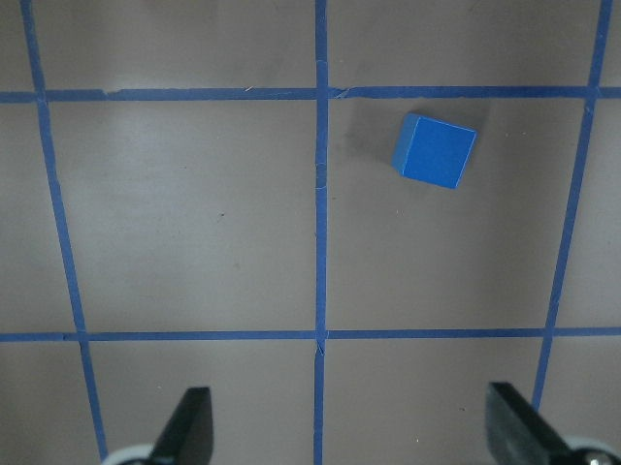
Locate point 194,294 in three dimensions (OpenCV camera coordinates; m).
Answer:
(-0.118, 0.061, 0.450)

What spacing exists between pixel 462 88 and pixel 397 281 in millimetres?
188

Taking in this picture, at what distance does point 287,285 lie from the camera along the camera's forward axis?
1.472ft

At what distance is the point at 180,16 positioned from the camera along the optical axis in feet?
1.22

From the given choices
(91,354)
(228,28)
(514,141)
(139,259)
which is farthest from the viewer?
(91,354)

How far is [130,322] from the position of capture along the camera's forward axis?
46.0cm

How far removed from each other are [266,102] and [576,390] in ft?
1.47

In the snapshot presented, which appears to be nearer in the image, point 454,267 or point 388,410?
point 454,267

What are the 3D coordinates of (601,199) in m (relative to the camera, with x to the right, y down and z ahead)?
(0.271, -0.032, 0.423)

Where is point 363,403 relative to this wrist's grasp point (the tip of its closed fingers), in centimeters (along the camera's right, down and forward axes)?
(4.4, 12.9, 33.2)

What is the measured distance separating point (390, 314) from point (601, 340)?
0.739 ft

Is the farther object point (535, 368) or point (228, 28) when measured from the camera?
point (535, 368)

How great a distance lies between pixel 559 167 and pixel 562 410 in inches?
10.85

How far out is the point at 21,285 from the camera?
0.45 m

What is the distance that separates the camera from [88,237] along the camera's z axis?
0.43 m

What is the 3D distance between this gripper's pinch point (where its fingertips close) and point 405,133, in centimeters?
27.2

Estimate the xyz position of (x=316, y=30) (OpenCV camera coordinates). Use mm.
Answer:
(4, -169, 376)

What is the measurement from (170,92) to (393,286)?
27.5 centimetres

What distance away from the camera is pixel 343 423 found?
50.1 cm

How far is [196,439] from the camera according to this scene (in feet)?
0.42

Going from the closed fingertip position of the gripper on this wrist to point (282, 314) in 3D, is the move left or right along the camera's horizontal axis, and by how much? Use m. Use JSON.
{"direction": "left", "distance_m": 0.042}

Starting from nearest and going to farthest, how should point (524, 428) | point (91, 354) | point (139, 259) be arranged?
point (524, 428) < point (139, 259) < point (91, 354)

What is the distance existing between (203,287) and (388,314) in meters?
0.19

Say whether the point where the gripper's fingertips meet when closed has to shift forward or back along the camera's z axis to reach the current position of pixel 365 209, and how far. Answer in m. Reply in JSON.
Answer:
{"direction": "forward", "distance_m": 0.265}

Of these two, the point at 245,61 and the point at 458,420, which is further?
the point at 458,420

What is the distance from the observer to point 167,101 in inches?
15.48

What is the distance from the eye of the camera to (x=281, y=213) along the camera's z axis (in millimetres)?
425
